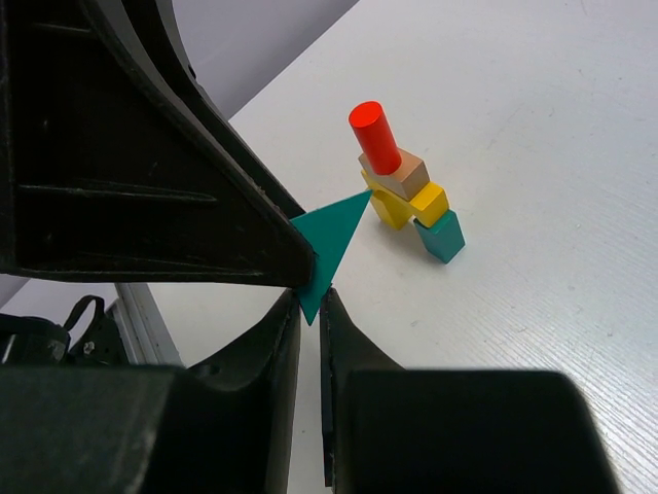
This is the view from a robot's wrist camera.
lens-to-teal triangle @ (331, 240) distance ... 131 millimetres
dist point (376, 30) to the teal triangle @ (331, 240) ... 549 millimetres
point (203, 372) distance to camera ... 73 millimetres
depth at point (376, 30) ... 575 millimetres
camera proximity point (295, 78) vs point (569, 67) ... Point (569, 67)
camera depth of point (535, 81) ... 411 millimetres
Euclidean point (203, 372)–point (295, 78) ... 602 millimetres
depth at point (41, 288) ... 599 millimetres
